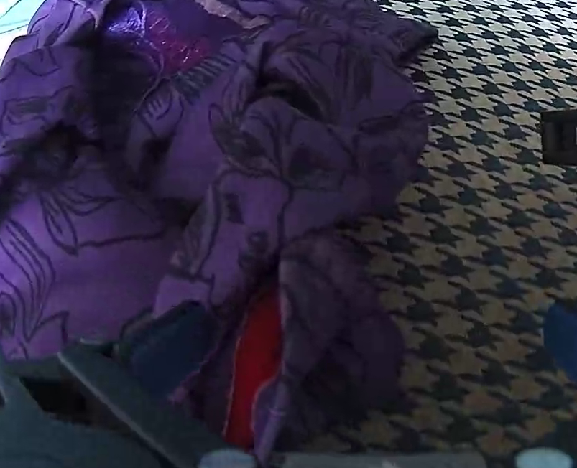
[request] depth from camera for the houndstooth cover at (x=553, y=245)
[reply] About 28.0 centimetres
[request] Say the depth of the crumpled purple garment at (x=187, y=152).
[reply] About 26.0 centimetres
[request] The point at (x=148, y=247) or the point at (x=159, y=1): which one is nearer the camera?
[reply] The point at (x=148, y=247)
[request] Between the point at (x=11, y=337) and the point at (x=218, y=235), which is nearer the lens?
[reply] The point at (x=218, y=235)
